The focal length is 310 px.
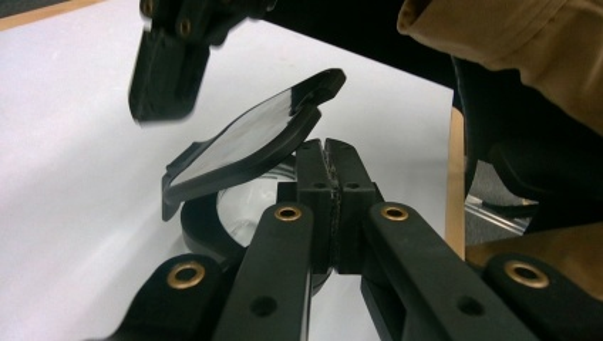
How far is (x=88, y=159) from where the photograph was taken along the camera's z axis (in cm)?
24.5

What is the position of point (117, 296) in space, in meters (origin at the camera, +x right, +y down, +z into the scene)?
(-0.111, 0.076, 0.185)

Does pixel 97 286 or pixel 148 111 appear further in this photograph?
pixel 97 286

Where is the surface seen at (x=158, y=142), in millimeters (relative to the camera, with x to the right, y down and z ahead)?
(-127, -25, 274)

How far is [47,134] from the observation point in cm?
25.3

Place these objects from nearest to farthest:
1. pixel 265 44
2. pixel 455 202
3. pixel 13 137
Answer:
pixel 13 137, pixel 455 202, pixel 265 44

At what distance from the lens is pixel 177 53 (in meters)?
0.133

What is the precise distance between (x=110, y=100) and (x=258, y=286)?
0.313 m

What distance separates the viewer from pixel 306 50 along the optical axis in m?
0.478

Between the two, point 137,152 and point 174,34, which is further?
point 137,152

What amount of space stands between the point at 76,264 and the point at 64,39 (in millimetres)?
292

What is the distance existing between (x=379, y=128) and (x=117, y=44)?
0.330m

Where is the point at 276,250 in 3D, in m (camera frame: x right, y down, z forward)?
(-0.005, 0.017, 0.064)

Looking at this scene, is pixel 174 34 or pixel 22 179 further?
pixel 22 179

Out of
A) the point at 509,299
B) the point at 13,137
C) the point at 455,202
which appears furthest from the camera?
the point at 455,202

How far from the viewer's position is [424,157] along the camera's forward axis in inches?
14.02

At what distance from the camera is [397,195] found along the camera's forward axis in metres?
0.302

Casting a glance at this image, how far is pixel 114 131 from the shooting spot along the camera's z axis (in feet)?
0.889

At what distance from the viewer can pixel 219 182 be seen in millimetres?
122

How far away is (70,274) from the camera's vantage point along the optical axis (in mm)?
186

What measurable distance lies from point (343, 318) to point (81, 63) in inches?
14.12

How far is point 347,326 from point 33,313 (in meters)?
0.184

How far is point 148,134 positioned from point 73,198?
83 millimetres
